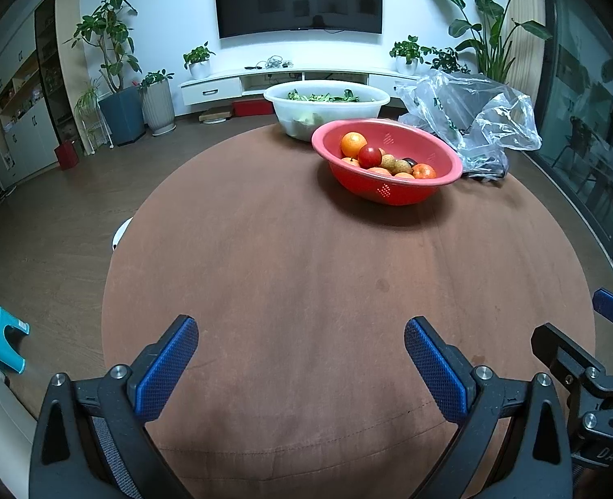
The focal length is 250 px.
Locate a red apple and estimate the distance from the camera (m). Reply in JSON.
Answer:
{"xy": [370, 157], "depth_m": 0.286}

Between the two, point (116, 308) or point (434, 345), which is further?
point (116, 308)

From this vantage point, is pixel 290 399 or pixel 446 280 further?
pixel 446 280

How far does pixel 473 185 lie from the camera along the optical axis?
332 mm

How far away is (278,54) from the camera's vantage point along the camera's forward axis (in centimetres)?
163.5

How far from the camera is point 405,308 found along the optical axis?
7.67 inches

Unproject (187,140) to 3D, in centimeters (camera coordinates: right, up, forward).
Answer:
(-92.2, 84.4, 166.3)

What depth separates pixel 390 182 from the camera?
0.225m

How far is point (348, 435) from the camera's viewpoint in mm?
129

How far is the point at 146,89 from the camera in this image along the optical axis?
1446mm

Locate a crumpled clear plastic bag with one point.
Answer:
(471, 120)

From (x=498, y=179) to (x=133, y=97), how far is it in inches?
98.04

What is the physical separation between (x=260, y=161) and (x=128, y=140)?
2305 mm

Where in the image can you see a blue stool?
(1,338)

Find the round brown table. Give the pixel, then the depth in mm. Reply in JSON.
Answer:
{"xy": [309, 291], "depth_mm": 210}

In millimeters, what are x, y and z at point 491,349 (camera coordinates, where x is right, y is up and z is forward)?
(159, -85, 160)

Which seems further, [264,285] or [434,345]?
[264,285]

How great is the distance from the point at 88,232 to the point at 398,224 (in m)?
1.527

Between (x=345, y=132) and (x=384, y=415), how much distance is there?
35.0 centimetres

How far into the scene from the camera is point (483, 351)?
0.160 metres

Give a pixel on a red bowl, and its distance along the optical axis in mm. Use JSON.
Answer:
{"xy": [390, 189], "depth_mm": 248}

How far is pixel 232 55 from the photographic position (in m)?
1.602
